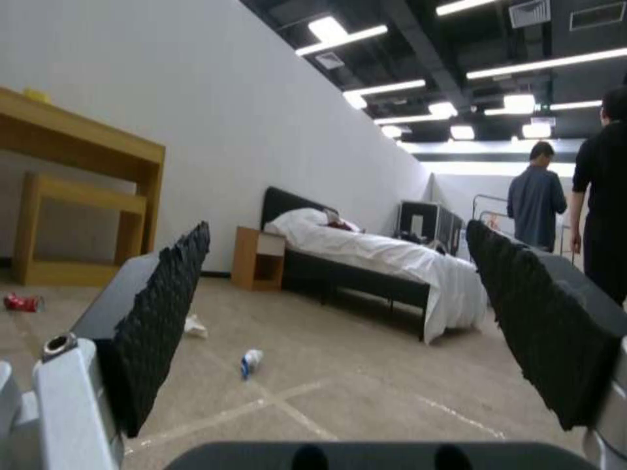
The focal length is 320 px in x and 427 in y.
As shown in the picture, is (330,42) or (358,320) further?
(330,42)

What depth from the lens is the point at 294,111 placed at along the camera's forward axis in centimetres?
390.7

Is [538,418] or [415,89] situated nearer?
[538,418]

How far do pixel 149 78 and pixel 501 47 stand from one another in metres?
6.030

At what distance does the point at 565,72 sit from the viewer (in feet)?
19.185

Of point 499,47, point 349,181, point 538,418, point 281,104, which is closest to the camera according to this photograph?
point 538,418

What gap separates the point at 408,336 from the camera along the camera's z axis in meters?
2.431

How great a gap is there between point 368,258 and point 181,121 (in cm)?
188.5

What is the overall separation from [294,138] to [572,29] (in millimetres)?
4731

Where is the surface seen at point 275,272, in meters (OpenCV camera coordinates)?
(-0.385, 0.277, 3.185)

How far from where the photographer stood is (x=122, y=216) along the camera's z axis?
242.4 centimetres

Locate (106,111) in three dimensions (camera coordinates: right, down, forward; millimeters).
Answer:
(-1579, -705, 2409)

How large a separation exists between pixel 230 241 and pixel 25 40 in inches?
73.68

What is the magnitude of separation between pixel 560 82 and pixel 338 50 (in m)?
4.342

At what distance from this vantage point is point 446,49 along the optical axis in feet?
19.699

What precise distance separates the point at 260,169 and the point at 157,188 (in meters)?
1.412

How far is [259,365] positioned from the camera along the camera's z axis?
1.371 m

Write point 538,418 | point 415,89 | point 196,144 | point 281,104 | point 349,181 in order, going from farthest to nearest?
point 415,89, point 349,181, point 281,104, point 196,144, point 538,418

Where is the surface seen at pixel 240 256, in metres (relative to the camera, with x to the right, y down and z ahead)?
(-0.703, 0.153, 3.036)

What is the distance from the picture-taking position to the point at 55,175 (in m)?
2.176

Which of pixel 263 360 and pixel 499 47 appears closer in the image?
pixel 263 360

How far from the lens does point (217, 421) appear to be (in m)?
0.934

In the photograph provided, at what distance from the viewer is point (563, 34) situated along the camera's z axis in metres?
5.115
